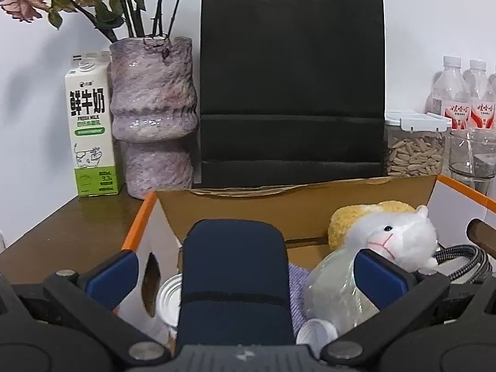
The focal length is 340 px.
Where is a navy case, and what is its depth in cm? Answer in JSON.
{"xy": [234, 282], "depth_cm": 19.8}
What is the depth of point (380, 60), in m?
0.408
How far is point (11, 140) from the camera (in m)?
0.616
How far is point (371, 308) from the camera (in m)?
0.177
